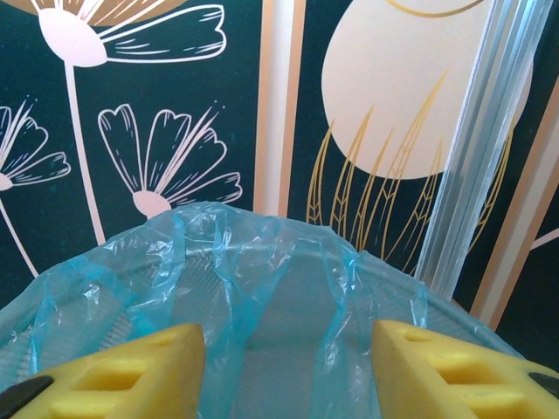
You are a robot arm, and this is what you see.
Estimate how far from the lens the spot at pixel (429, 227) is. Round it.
49 cm
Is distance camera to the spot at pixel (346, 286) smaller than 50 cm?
yes
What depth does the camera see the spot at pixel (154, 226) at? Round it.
23 cm
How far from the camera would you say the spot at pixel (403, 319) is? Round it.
21 cm
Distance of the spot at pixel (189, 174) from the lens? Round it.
38 cm
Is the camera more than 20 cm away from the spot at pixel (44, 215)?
yes
